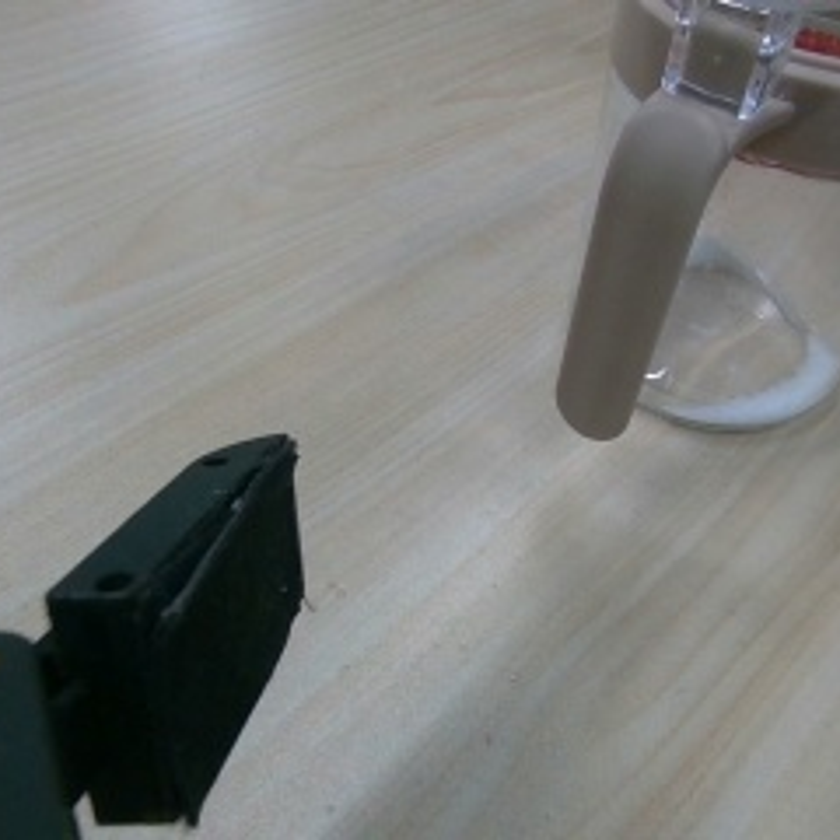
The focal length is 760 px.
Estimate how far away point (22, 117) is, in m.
0.258
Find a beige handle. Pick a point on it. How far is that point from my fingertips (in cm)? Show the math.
Where the fingertips would meet: at (590, 470), depth ≈ 11.4 cm
Beige handle: at (680, 138), depth ≈ 12.0 cm
Forward = object depth - fingertip depth = 12.0 - 11.4 = 0.6 cm
Right of the fingertips ≈ 1.5 cm
Down from the fingertips ≈ -5.2 cm
Total distance = √(forward² + right² + down²) = √(0.6² + 1.5² + (-5.2)²) = 5.4 cm
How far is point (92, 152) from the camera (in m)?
0.249
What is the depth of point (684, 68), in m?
0.123
